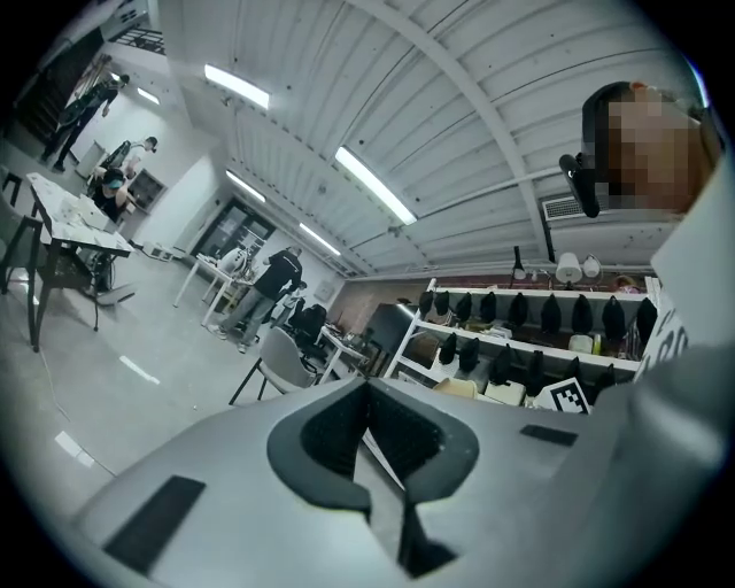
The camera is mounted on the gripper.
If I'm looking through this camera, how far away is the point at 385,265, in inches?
~182.3 inches
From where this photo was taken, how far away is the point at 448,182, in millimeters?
~1709 millimeters
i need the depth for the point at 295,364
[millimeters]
~1016 millimeters
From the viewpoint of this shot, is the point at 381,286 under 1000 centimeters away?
yes
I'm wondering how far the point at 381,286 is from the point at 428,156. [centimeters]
~307.4 centimeters
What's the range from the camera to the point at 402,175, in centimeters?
~194.9 centimeters
